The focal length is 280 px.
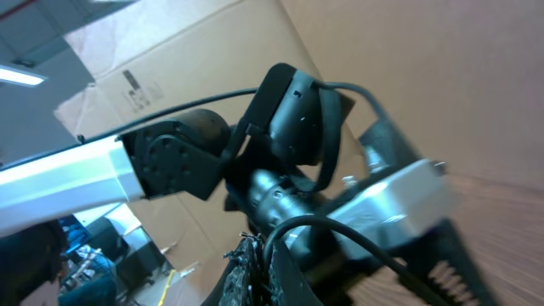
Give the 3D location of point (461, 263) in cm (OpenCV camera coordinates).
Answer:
(12.0, 7.0, 17.2)

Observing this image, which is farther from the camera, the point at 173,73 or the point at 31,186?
the point at 173,73

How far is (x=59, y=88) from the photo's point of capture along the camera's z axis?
327.6 cm

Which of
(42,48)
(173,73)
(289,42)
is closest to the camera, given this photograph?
(173,73)

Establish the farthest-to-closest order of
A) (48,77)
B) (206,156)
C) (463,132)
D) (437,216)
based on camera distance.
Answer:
1. (48,77)
2. (463,132)
3. (206,156)
4. (437,216)

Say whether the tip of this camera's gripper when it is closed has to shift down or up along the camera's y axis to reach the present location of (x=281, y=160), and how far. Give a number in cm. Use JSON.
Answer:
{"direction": "up", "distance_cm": 2.9}

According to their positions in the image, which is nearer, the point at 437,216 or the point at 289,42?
the point at 437,216

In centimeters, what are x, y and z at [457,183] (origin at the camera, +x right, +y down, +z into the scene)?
(37.9, 6.3, 55.2)

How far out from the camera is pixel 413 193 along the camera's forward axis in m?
0.116

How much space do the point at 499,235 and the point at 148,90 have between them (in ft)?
3.085

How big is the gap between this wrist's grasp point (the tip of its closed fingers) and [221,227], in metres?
0.911

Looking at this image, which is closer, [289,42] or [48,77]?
[289,42]

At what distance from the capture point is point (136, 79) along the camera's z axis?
88.6 centimetres

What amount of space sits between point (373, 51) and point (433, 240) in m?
0.516

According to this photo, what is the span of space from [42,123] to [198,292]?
11.791 feet

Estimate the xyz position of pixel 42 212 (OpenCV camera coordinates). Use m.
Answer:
(-0.208, 0.055, 0.250)

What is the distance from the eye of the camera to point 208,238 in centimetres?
95.5

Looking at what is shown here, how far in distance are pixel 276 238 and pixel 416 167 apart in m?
0.075

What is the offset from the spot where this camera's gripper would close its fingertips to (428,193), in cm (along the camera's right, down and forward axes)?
(6.9, -1.7, 2.5)

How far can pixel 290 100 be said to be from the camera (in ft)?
0.646

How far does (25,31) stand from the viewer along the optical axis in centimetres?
293.3

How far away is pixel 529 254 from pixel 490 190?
15.7 centimetres

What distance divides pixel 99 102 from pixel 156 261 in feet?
10.453

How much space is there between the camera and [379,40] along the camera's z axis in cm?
56.3

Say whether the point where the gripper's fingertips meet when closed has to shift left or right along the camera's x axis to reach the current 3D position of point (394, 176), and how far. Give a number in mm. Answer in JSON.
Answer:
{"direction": "right", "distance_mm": 54}

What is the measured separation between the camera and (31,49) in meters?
2.958

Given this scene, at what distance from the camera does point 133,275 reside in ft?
11.037
